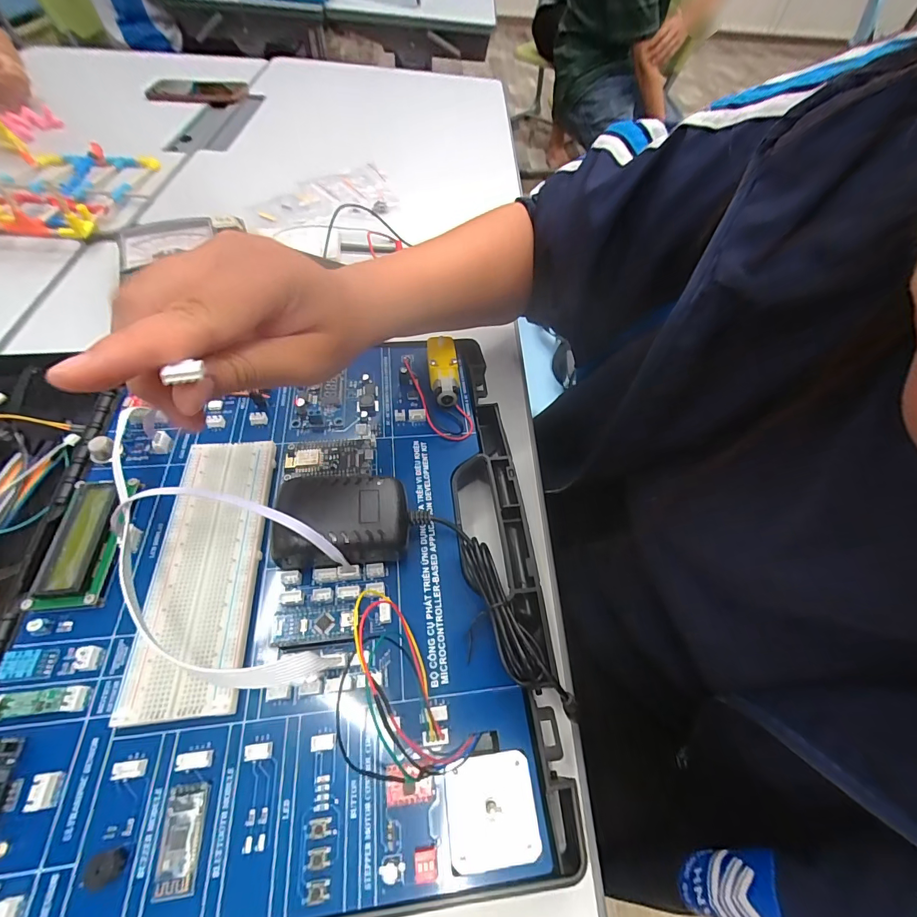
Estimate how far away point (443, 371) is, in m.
0.324
